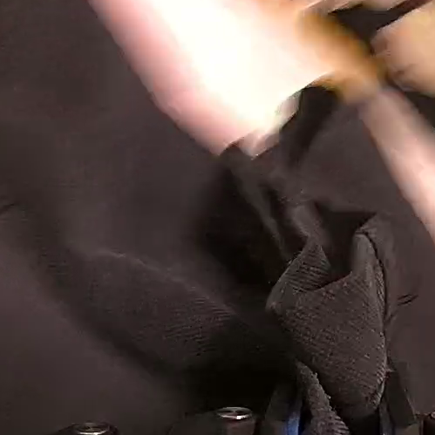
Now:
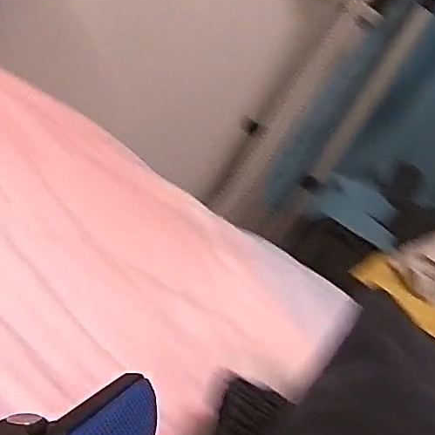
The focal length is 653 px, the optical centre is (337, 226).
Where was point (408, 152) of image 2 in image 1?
out of view
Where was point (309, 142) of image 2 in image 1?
out of view
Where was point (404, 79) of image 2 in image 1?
out of view
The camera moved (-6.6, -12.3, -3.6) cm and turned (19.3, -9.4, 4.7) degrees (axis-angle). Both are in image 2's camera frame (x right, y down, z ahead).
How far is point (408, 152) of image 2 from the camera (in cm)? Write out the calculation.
Same point in image 1: out of view, so can't triangulate
Estimated depth ≈ 153.3 cm
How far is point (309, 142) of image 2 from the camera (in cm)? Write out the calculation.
Same point in image 1: out of view, so can't triangulate
Estimated depth ≈ 127.2 cm
